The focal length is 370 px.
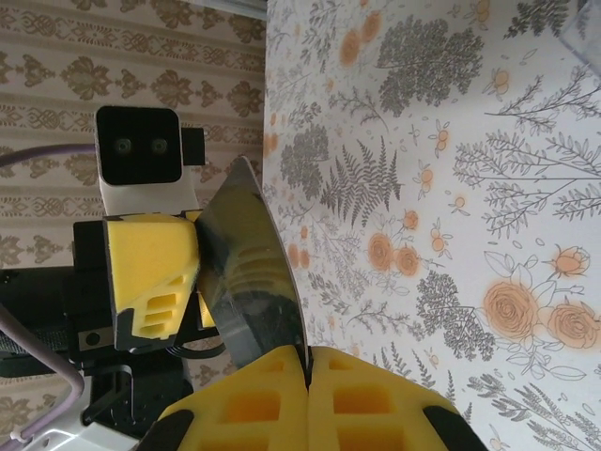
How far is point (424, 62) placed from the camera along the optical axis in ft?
1.064

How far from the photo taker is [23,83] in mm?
565

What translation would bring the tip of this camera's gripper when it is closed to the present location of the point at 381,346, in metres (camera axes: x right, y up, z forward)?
(0.082, -0.093, 0.297)

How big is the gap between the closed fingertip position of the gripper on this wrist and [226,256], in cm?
4.3

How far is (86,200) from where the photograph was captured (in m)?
0.623

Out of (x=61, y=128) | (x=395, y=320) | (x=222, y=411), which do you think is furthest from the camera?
(x=61, y=128)

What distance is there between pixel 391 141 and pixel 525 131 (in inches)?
5.42

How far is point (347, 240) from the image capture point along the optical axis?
0.442 meters

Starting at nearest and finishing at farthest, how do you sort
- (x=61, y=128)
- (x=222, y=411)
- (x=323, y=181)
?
(x=222, y=411) → (x=323, y=181) → (x=61, y=128)

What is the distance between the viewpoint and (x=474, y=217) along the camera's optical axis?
0.283 metres

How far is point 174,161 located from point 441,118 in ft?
0.731

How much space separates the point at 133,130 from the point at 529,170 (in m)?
0.247

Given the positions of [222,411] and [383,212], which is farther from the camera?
[383,212]

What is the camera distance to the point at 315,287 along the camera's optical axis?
0.519 m

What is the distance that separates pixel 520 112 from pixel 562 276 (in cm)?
11.2

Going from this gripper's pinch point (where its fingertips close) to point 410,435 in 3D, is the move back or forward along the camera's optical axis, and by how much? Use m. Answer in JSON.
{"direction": "back", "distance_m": 0.037}

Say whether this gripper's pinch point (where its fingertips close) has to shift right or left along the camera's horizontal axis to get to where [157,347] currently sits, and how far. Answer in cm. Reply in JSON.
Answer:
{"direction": "left", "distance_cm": 6.8}

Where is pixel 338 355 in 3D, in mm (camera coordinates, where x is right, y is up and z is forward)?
(8, -29, 83)

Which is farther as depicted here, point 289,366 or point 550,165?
point 550,165

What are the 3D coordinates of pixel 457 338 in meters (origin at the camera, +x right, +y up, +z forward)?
(0.128, -0.094, 0.301)

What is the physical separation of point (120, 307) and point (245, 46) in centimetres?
69.3

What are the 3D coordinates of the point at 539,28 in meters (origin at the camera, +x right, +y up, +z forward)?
(0.153, 0.128, 0.235)

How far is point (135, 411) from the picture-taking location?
265 mm

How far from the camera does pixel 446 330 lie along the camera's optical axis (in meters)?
0.311

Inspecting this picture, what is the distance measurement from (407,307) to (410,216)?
0.088m

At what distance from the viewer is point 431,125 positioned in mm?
320
